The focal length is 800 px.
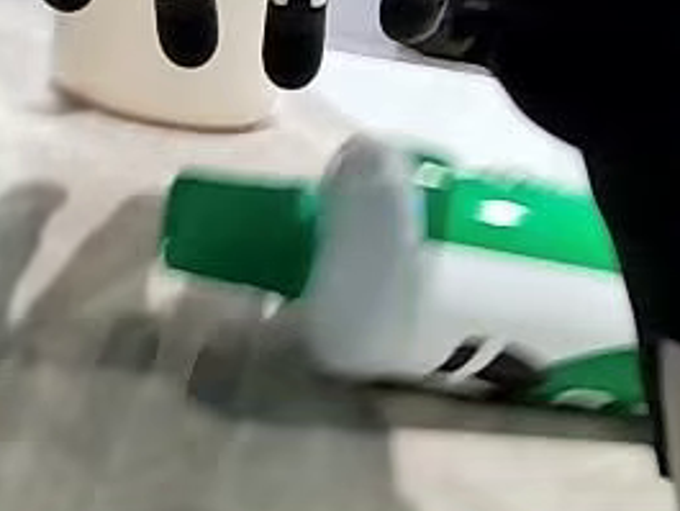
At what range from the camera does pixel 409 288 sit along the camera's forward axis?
151mm

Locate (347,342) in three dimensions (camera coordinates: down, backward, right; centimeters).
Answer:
(1.6, -15.5, 0.1)

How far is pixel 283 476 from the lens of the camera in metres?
0.145

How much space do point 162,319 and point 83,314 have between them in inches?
0.67

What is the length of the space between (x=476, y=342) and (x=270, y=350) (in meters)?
0.045

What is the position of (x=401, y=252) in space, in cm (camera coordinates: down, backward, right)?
(-0.1, -14.9, 1.1)

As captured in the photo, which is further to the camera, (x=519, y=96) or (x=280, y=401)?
(x=280, y=401)

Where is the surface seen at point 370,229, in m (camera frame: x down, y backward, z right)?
(-0.005, -0.151, 0.006)

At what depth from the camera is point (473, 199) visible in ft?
0.510

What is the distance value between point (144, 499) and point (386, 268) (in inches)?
2.26

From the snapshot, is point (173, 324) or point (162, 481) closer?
point (162, 481)

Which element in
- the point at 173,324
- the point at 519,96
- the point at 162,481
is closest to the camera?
the point at 519,96

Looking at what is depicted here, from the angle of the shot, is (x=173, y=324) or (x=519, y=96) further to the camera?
(x=173, y=324)

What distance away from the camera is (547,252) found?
0.515 ft

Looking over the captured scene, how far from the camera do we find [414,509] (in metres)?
0.146

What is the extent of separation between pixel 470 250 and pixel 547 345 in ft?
0.079

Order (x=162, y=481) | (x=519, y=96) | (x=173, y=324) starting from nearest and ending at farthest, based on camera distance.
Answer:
1. (x=519, y=96)
2. (x=162, y=481)
3. (x=173, y=324)

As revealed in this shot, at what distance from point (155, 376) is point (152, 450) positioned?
20mm

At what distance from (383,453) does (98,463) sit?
52 millimetres

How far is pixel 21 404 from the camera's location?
0.470 ft

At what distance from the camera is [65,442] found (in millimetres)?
139

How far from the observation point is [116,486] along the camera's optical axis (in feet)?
0.439

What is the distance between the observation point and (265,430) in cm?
15.4
